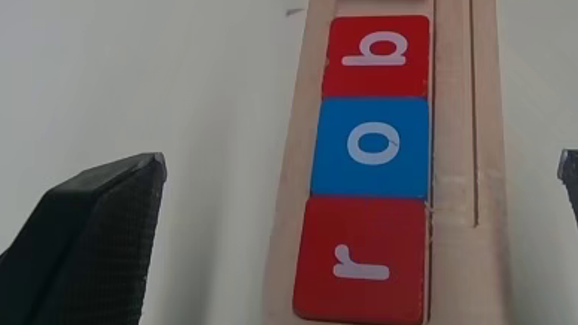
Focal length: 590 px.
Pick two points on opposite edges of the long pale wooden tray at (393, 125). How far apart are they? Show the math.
Physical size ≈ 5.8 cm
Opposite edges: (290, 128), (501, 123)
Apparent size = √((501 − 290)² + (128 − 123)²) = 211 px
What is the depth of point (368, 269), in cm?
13.9
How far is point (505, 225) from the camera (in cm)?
14.3
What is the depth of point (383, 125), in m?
0.158
